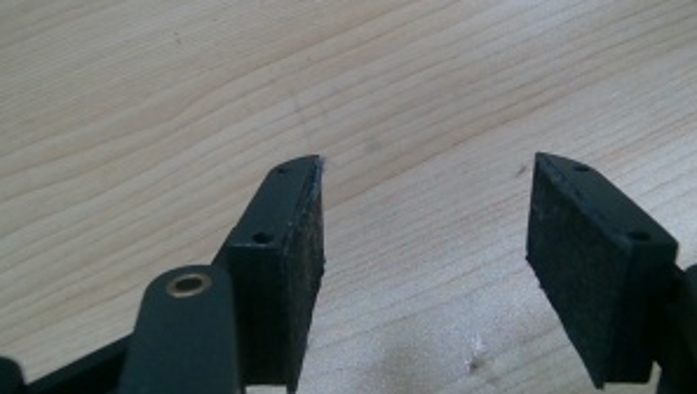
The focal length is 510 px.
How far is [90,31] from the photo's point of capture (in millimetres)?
254

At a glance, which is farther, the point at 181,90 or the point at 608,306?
the point at 181,90

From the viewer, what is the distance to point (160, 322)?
64mm

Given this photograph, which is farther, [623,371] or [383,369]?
[383,369]

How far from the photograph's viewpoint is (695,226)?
0.469ft

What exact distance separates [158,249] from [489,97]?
0.424 ft

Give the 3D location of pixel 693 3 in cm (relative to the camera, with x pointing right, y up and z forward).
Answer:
(13.0, 7.3, 17.9)

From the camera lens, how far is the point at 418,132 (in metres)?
0.18

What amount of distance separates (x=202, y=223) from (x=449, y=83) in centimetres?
10.3

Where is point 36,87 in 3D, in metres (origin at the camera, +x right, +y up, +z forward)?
(-0.145, 0.051, 0.242)

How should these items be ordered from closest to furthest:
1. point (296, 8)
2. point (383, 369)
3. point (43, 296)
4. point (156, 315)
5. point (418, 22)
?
point (156, 315) → point (383, 369) → point (43, 296) → point (418, 22) → point (296, 8)

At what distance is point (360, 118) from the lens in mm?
189

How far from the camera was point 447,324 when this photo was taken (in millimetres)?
147

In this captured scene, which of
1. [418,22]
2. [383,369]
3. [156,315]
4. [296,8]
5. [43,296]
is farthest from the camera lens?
[296,8]

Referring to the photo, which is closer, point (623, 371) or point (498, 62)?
point (623, 371)

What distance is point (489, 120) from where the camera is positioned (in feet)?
0.58

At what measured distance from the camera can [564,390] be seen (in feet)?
0.43

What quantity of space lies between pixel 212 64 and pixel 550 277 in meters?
0.17

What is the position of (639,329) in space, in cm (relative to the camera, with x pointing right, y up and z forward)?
(4.3, -2.0, 7.4)

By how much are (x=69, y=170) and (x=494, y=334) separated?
6.89 inches

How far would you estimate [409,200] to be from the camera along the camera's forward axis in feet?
0.55

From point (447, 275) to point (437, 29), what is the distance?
0.10 m

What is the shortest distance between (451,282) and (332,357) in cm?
4.1
